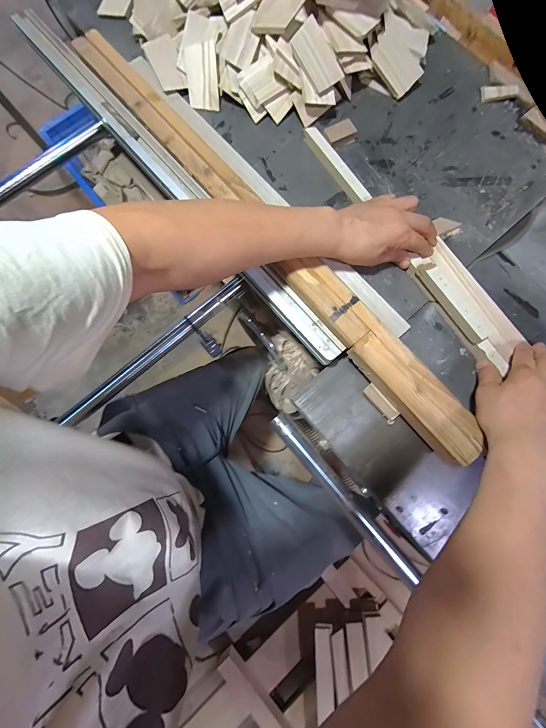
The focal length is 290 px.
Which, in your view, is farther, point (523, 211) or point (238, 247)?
point (523, 211)

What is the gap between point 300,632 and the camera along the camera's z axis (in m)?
0.91

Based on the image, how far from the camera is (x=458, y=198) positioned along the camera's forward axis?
0.46 m

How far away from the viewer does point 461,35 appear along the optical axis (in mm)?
521

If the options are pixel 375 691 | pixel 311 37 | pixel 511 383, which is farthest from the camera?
pixel 311 37

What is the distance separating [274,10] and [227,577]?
2.881 feet

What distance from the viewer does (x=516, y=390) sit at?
33.7 centimetres

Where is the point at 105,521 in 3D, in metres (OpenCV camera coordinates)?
(-0.125, 0.117, 0.214)

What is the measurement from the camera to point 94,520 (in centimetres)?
20.7

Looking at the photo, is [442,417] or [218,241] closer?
[218,241]

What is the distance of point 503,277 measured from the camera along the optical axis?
437mm

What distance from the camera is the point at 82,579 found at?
8.18 inches

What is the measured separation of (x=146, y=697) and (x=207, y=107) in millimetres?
736

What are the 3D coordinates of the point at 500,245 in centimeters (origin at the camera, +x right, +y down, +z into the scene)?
(34.8, -18.1, 44.0)

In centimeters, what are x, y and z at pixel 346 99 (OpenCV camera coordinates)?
(12.6, -45.1, 49.0)

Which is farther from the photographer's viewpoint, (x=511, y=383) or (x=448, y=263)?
(x=448, y=263)

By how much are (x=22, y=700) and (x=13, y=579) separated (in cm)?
5.6

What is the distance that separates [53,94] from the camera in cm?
174.3

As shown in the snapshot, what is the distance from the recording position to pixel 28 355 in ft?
0.66

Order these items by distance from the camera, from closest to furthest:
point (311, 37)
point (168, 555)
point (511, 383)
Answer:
point (168, 555)
point (511, 383)
point (311, 37)

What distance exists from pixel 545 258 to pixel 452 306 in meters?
0.19

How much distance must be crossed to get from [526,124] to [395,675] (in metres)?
0.76

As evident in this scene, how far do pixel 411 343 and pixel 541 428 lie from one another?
0.571ft
